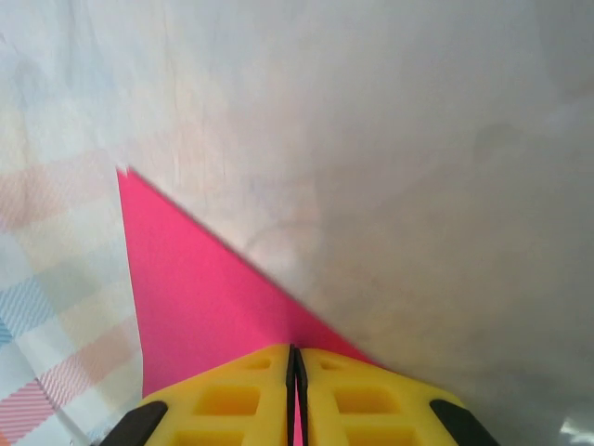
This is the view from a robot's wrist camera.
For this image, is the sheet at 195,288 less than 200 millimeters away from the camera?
yes
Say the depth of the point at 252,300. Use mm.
about 94 millimeters
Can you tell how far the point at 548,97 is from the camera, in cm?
about 4.2 centimeters
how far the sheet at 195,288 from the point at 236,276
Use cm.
about 2.4 centimeters
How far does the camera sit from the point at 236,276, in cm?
about 9.4 centimeters
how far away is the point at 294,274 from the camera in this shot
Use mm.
about 80 millimeters
